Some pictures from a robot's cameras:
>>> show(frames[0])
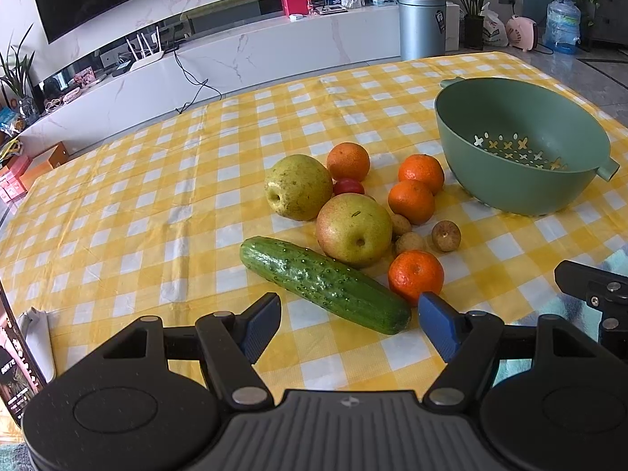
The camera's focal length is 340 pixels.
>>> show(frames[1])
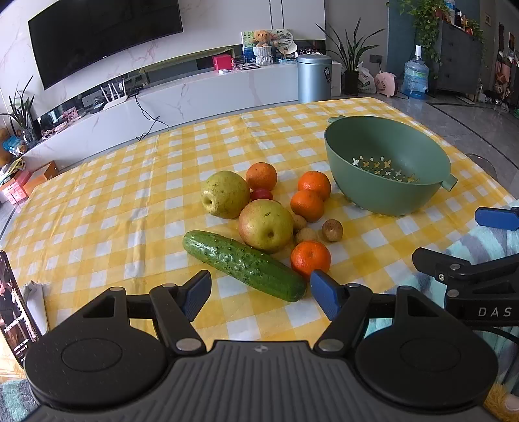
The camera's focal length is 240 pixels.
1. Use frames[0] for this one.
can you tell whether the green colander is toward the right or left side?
Right.
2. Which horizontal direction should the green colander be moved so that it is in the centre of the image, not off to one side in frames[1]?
Left.
